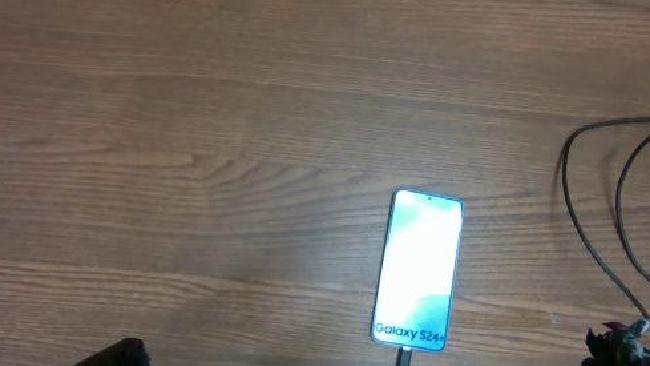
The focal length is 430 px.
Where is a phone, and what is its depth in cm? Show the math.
Position in the image: (412, 314)
Endpoints: (406, 346), (431, 195)
Size in the image = √((431 − 406)² + (346 − 195)²) = 153 px
True size ≈ 15.6 cm
Distance = focal length × true size ÷ size in the image = 430 × 15.6 ÷ 153 = 43.8 cm
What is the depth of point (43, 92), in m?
0.444
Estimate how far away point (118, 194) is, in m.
0.433
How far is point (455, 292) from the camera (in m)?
0.450
